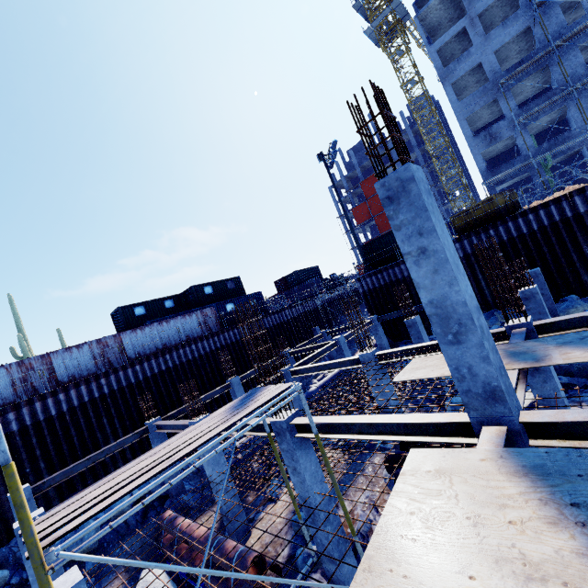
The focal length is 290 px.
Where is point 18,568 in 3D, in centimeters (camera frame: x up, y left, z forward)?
(-1095, 1099, 1174)

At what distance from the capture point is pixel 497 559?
8.43ft

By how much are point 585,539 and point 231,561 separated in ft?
31.4

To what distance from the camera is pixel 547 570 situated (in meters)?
2.35

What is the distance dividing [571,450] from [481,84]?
44.9m

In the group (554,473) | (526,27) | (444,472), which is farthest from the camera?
(526,27)

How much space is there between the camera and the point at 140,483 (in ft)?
12.1

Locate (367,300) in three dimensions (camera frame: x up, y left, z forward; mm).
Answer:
(-583, -6258, 24875)

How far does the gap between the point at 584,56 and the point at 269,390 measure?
44.1m

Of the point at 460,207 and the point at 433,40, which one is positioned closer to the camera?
the point at 433,40

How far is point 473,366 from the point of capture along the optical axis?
4410mm

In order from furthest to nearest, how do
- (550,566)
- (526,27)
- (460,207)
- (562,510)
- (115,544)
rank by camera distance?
(460,207) > (526,27) > (115,544) > (562,510) > (550,566)

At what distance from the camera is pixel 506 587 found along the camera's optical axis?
2.34 m

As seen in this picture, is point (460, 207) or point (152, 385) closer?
point (152, 385)

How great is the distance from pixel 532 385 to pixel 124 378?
65.9ft

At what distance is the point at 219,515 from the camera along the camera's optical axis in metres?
13.3

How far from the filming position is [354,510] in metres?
9.74

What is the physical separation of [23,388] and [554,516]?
2297 cm

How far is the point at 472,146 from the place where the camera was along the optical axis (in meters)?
30.9

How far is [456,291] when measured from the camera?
172 inches

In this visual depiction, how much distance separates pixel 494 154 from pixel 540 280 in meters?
28.1

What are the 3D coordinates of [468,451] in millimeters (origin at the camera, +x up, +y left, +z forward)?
(-2165, -2392, 4039)

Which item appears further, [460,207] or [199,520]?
[460,207]
